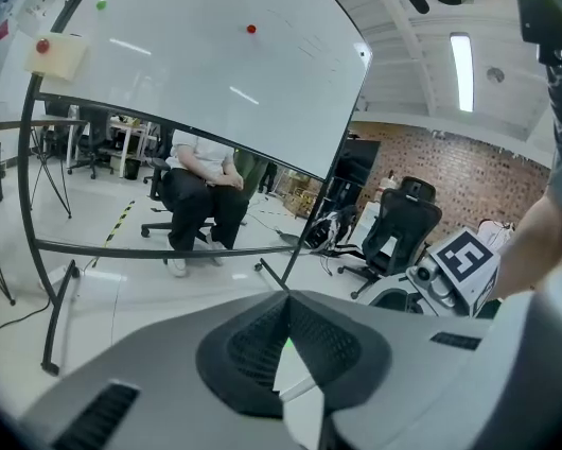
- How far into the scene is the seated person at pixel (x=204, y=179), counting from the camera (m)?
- Roughly 0.971 m from the viewpoint.
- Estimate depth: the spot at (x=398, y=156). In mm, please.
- Depth: 2714 mm.
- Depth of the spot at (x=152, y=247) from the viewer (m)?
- It's about 1.208 m away.
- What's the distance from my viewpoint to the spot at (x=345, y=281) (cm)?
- I'd say 184.9 cm.
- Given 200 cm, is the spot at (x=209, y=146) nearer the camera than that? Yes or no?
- Yes
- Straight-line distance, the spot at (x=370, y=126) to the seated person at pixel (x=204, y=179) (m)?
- The distance is about 4.099 m.
